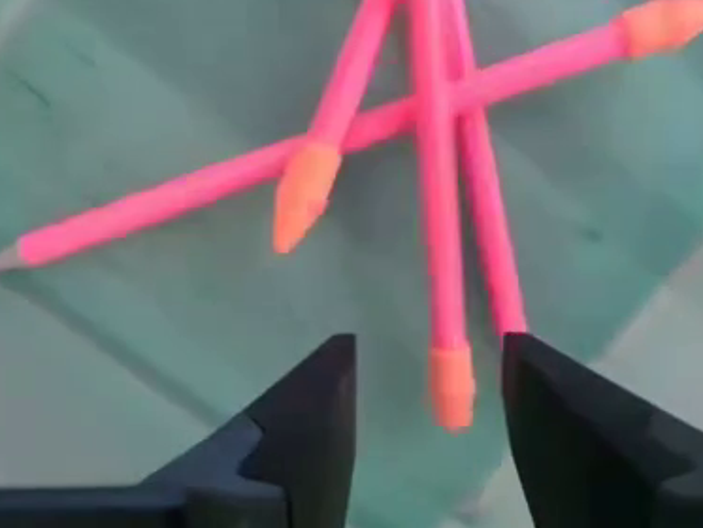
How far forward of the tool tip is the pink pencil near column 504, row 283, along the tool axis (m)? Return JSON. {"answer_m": 0.051}
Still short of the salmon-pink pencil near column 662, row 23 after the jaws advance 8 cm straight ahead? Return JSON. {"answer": false}
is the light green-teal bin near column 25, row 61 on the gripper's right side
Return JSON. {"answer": false}
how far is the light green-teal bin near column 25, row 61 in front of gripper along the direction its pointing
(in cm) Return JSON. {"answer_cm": 5.3}
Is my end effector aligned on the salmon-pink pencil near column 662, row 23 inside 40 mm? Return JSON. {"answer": false}
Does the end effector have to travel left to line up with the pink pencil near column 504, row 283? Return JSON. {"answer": false}
